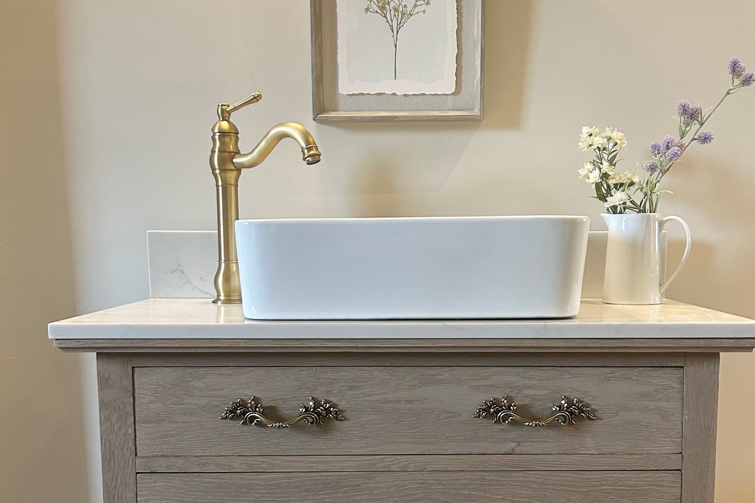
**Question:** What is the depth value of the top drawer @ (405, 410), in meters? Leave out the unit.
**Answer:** 1.33

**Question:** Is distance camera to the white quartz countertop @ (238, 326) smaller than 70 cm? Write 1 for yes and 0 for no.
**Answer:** 0

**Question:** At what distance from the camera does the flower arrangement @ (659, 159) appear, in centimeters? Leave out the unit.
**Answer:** 160

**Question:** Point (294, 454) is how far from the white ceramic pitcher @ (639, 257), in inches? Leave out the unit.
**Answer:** 24

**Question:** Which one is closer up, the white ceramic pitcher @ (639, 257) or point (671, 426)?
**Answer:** point (671, 426)

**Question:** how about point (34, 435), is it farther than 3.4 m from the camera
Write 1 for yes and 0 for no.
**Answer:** 0

